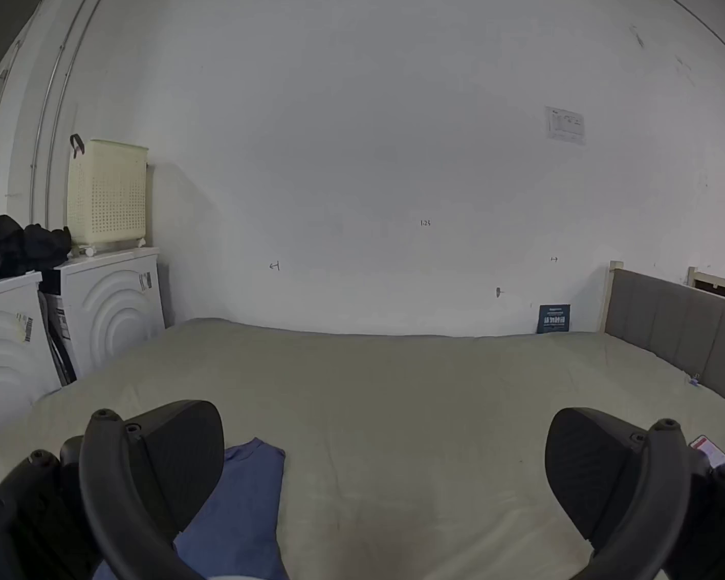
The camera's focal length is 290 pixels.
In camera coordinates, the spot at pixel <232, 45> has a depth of 40 inches.
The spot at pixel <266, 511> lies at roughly 15 inches from the camera.
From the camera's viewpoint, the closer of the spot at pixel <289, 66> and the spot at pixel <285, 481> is the spot at pixel <285, 481>.
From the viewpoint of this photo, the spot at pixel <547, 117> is 38 inches away.
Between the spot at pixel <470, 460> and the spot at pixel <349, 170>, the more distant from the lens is the spot at pixel <349, 170>.
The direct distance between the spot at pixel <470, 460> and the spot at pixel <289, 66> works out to 61 inches.
